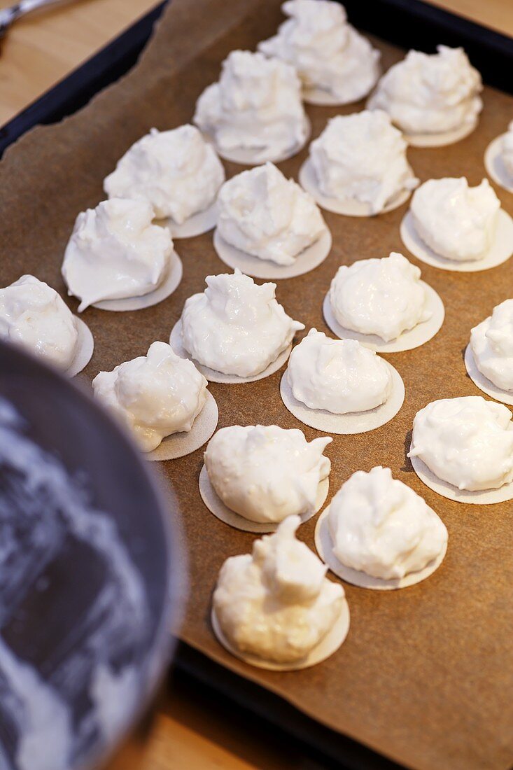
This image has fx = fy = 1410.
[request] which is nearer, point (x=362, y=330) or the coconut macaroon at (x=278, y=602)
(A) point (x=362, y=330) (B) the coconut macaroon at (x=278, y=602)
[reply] B
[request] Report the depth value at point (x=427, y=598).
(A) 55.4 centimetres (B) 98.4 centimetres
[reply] A
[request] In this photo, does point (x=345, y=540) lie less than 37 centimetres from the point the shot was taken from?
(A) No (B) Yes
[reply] A
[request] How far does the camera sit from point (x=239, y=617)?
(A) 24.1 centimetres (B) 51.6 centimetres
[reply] B
